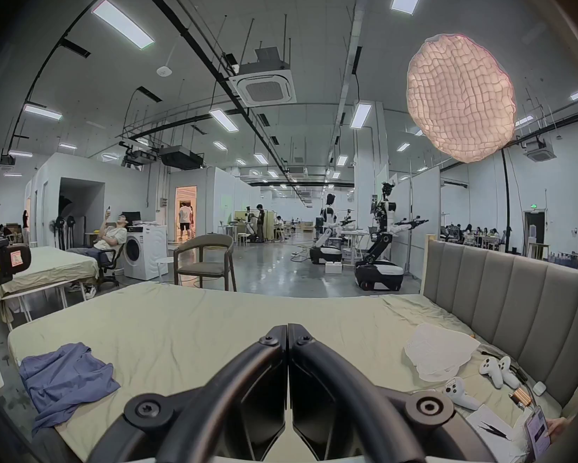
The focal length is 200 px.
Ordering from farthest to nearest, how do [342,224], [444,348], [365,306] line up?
[342,224] → [365,306] → [444,348]

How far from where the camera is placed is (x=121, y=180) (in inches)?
225.40

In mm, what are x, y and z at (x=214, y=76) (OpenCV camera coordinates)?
(-1375, -2900, 2839)

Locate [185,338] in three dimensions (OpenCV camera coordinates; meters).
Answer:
(-0.394, 0.400, 0.616)

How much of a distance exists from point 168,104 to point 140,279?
6.493 metres

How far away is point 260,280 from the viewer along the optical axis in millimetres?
3190

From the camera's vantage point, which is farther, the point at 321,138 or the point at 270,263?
the point at 321,138

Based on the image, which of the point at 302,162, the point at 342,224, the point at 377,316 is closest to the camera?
the point at 377,316

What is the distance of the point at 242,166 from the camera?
830.0 cm

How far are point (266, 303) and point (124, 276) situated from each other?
308.5 cm

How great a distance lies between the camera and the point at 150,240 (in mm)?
2636

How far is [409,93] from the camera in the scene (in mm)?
1056

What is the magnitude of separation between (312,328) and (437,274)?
0.770m

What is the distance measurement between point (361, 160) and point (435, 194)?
410.5 centimetres

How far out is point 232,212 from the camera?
7781mm

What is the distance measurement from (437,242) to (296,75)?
600.3 cm

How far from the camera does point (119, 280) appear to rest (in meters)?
2.374

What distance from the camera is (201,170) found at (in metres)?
7.185

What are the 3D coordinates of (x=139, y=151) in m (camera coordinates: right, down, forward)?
(-5.712, -3.128, 5.877)

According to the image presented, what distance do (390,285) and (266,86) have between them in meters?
3.777

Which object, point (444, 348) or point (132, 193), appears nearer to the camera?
point (444, 348)

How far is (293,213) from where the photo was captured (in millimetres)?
7987

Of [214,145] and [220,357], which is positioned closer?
[220,357]
